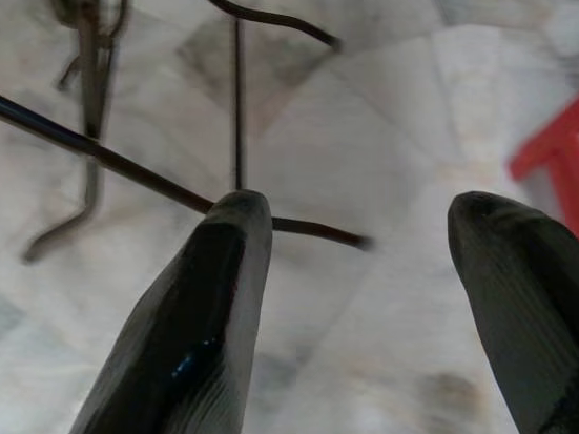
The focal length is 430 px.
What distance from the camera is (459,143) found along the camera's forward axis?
0.82 m

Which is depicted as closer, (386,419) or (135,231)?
(386,419)

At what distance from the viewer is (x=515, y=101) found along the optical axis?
2.756ft

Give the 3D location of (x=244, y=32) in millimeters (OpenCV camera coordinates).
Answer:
(-106, -437, 980)

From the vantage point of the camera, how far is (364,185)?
816 mm

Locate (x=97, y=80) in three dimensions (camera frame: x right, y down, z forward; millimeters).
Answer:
(-191, -136, 415)

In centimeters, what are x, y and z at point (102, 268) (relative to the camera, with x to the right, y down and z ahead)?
(-35.6, 9.7, 81.2)

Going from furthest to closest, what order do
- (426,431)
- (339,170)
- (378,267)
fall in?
(339,170) → (378,267) → (426,431)

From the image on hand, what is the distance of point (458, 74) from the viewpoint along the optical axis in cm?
87.5

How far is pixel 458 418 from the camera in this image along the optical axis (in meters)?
0.64

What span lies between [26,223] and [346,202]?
64.7 cm

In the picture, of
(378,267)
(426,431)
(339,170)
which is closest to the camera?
(426,431)

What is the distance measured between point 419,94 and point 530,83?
0.23 m

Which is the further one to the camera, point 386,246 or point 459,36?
point 459,36

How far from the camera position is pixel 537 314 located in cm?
6.3

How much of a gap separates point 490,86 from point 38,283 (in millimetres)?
984

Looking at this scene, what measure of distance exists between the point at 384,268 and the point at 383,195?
14.4cm

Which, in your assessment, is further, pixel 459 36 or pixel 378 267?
pixel 459 36

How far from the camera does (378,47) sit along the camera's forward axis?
920 millimetres

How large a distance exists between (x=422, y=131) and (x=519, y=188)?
21.0 centimetres

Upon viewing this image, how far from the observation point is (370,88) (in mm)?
884

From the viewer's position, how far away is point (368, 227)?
78.4 centimetres

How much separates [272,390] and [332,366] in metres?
0.10
